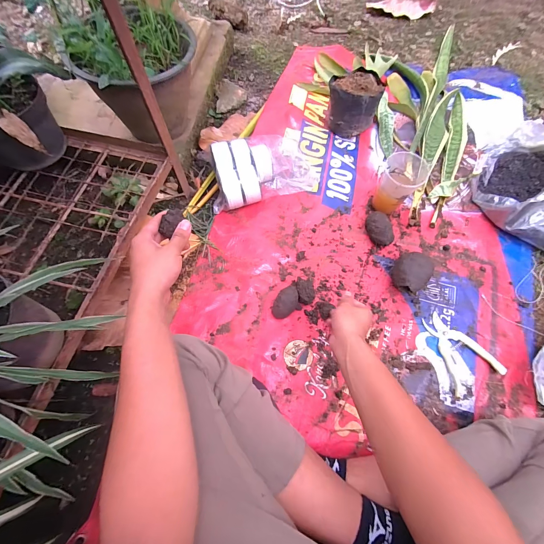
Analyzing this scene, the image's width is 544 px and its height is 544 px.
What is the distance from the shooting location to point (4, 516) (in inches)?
12.15

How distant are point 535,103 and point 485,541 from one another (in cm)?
112.1

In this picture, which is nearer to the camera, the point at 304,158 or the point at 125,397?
the point at 125,397

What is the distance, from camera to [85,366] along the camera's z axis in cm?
56.9

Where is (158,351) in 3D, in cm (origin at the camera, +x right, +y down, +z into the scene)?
(-13.1, 9.1, 32.2)

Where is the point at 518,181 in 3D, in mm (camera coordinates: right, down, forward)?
(594, -218, 672)

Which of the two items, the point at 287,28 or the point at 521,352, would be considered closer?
the point at 521,352

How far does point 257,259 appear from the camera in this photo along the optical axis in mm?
645

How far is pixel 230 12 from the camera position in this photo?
3.402ft

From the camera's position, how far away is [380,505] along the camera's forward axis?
1.332 ft

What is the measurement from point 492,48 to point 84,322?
5.170 ft

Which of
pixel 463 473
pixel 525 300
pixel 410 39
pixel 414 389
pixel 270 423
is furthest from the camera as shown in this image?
pixel 410 39

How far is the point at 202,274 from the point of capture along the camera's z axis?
64.7cm

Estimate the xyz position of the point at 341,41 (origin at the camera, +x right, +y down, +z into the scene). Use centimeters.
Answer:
(27.1, -89.9, 108.8)

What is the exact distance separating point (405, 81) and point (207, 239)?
0.85 m

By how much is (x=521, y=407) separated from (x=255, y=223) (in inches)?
25.79

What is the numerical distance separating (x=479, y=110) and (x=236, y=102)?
74.2cm

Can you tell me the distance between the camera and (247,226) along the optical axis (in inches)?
26.54

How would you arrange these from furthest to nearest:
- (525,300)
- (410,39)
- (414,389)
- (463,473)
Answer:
(410,39)
(525,300)
(414,389)
(463,473)

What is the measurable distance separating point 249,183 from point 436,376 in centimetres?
56.9

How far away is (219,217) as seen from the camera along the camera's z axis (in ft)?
2.26

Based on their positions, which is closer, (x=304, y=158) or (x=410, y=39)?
(x=304, y=158)

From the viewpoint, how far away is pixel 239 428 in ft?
1.22
